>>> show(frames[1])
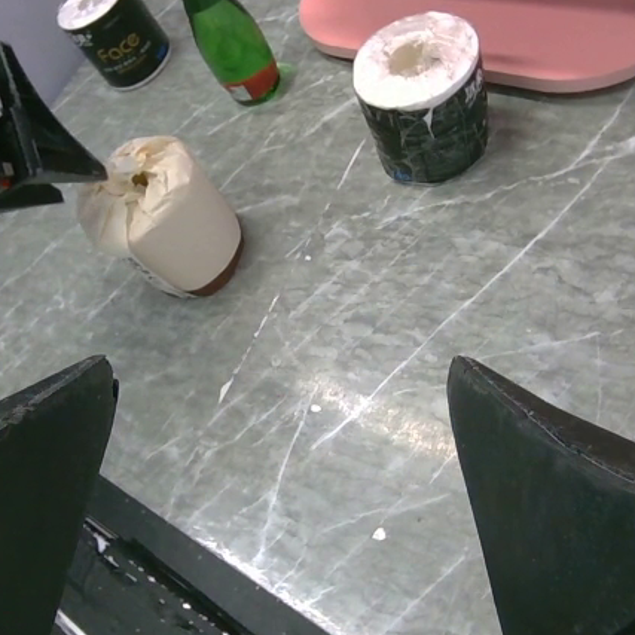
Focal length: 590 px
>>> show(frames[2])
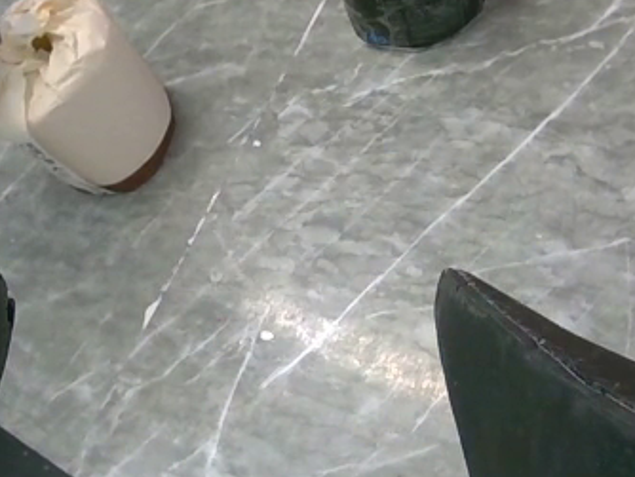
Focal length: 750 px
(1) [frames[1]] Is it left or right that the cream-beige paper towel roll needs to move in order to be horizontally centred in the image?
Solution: right
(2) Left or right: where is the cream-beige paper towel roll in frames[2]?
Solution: left
